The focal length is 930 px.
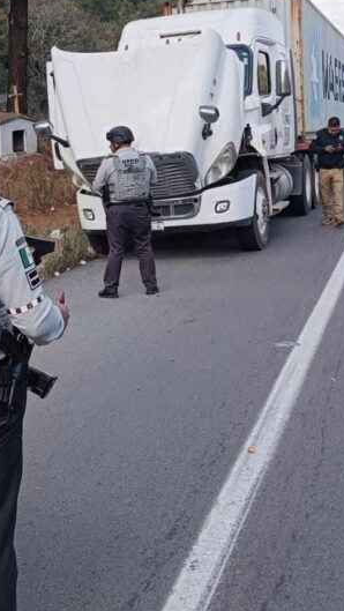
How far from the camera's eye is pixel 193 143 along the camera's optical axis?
11.0 metres

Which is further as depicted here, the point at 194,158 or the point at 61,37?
the point at 61,37

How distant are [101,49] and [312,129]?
1665 cm

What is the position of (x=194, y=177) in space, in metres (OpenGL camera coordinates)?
(0.27, 1.52, -11.05)

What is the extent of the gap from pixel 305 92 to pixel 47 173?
5016 millimetres

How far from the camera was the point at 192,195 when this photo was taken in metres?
11.2

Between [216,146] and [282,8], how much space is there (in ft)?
18.4

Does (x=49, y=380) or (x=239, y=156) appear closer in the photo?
(x=49, y=380)

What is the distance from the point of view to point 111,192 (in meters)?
9.82

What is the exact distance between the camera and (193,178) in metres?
11.1

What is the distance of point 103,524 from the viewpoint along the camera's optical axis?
14.2ft

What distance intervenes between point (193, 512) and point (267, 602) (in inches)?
34.4

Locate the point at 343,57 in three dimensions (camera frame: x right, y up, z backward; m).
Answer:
(4.34, 6.29, -23.48)

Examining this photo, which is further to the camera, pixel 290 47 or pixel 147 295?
pixel 290 47

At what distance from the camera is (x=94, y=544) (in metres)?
4.13

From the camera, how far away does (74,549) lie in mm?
4095

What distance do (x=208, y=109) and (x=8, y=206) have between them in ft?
27.2

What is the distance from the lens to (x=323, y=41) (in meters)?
19.2

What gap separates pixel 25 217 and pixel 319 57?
22.4ft

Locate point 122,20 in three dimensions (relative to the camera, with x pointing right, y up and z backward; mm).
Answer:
(-1952, 11351, -36889)

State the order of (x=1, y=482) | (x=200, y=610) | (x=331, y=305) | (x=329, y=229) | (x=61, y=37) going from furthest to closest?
(x=61, y=37), (x=329, y=229), (x=331, y=305), (x=200, y=610), (x=1, y=482)

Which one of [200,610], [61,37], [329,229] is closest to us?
[200,610]

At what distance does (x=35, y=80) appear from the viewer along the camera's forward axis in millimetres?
29867
